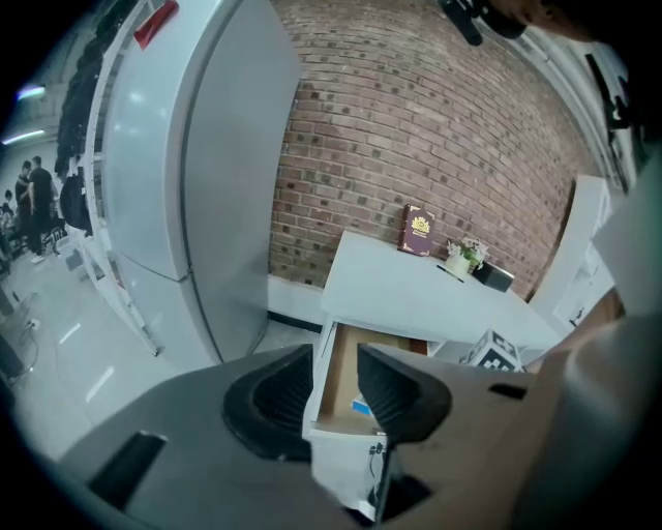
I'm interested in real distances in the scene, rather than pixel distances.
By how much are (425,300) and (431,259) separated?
48.7 cm

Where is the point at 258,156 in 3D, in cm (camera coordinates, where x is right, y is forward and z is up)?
(-26.6, 45.9, 38.6)

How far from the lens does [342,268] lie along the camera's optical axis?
400mm

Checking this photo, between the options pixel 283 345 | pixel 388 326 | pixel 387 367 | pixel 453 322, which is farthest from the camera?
pixel 283 345

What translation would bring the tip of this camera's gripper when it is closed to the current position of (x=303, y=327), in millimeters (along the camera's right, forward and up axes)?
(-225, 996, -417)

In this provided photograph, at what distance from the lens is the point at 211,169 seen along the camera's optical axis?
0.29 meters

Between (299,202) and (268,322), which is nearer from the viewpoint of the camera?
(299,202)

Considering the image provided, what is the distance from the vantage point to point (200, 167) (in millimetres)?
257

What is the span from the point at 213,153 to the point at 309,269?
0.73 meters

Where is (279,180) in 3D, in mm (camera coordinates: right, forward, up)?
(-270, 717, 432)

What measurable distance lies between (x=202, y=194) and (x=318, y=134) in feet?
1.95

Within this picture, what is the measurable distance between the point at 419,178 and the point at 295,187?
61.5cm

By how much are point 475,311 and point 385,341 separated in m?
0.30

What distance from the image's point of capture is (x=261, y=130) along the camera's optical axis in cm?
40.8

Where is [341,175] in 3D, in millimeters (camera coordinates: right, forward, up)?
(44, 681, 427)

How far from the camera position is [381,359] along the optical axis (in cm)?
7.3

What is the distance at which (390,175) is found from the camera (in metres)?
0.65

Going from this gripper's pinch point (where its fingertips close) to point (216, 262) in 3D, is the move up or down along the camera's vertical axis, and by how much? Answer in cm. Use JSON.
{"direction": "up", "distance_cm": 6.1}

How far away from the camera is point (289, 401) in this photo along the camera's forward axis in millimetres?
67

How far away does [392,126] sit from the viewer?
551 mm

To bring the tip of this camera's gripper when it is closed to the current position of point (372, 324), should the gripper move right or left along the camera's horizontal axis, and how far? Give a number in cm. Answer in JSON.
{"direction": "right", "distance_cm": 6.5}

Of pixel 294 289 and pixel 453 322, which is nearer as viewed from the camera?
pixel 453 322

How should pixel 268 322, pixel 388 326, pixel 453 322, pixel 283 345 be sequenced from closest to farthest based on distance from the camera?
pixel 388 326, pixel 453 322, pixel 283 345, pixel 268 322

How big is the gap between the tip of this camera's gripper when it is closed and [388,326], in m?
0.19

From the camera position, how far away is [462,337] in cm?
27.7

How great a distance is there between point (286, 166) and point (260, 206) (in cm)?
27.0

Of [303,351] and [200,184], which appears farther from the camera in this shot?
[200,184]
